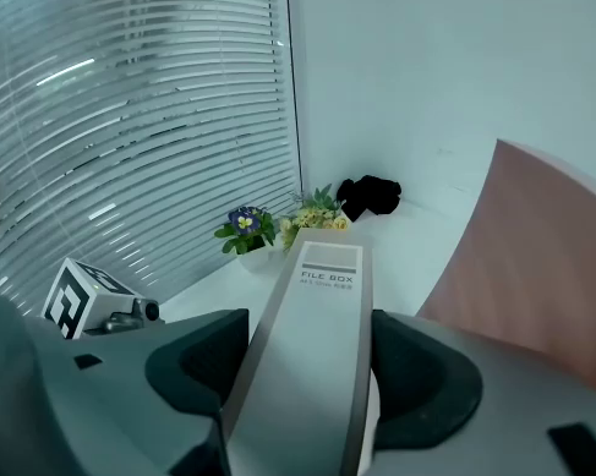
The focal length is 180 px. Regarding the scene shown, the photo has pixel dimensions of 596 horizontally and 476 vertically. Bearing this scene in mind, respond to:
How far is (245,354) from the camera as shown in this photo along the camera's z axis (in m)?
0.083

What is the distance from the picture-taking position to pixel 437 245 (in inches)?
16.86

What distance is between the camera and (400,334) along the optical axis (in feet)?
0.205

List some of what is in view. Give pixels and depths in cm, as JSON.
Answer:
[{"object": "grey file box", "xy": [327, 284], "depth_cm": 10.0}]

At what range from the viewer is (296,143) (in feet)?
1.470

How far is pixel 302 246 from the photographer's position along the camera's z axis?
118 mm

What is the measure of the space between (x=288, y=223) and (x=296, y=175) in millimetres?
149

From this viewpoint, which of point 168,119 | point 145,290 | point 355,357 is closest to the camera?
point 355,357

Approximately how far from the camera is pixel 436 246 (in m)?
0.425

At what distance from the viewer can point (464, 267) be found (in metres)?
0.108

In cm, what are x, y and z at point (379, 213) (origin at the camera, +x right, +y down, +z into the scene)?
(26.4, -7.6, 55.8)

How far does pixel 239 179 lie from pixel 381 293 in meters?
0.412

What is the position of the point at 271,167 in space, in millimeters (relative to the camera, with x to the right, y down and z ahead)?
(-74, -191, 475)

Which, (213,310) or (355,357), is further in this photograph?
(213,310)

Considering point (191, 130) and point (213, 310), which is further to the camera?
point (213, 310)

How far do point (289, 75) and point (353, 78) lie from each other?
0.248 metres

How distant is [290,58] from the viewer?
31.1 cm

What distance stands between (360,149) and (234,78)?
489 millimetres
